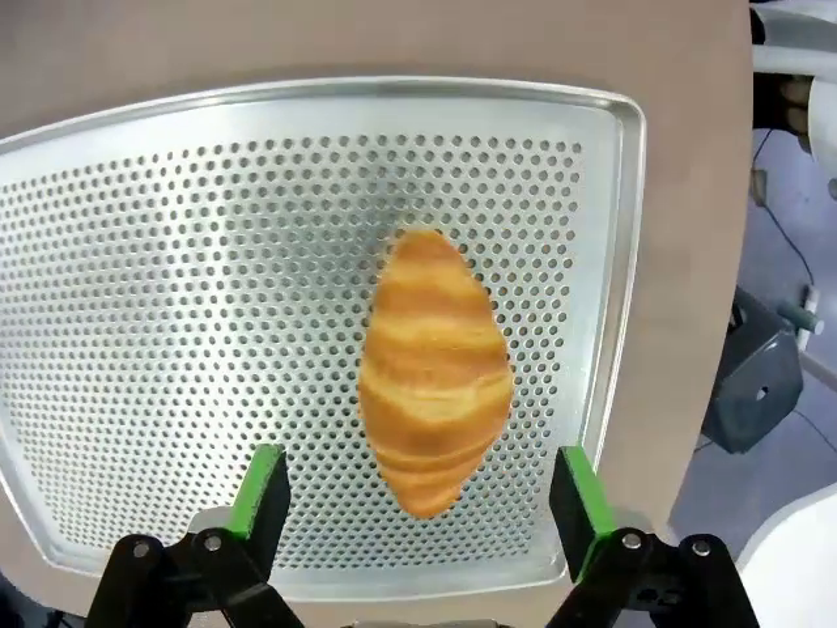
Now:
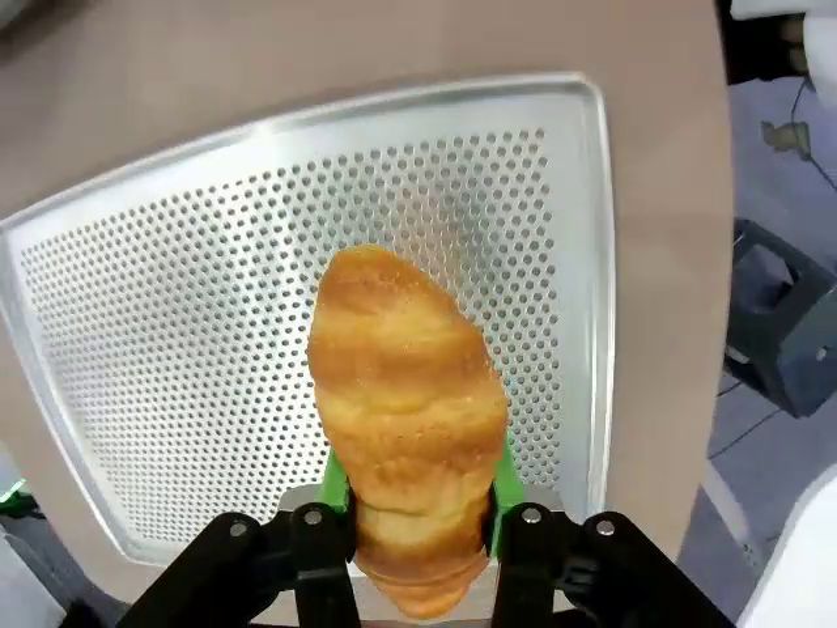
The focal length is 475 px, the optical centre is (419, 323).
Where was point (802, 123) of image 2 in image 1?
[761, 171]
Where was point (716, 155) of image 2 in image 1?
[736, 194]
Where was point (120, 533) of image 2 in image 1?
[42, 532]
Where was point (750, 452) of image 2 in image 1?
hidden
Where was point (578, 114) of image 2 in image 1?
[617, 136]
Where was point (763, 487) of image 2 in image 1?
[684, 518]
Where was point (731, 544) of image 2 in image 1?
hidden
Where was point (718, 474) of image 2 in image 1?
hidden
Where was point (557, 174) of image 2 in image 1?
[589, 190]
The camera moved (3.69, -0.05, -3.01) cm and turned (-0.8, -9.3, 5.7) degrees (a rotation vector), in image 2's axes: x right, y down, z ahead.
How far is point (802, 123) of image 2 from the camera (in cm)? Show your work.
Same point in image 1: (761, 171)
Lens distortion: too large to triangulate
Estimated depth ≈ 94.0 cm
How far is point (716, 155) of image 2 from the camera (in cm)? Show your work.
Same point in image 1: (736, 194)
Lens distortion: too large to triangulate
Estimated depth ≈ 21.3 cm
